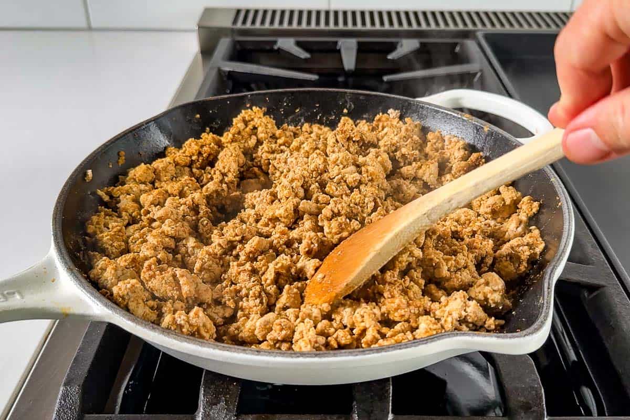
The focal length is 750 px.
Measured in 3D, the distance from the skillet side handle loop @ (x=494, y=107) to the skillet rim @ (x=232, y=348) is 11 inches.
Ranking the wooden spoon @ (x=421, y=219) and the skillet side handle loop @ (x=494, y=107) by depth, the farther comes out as the skillet side handle loop.
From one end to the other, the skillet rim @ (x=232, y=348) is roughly 10 inches.
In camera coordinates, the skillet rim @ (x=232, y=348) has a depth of 14 inches.
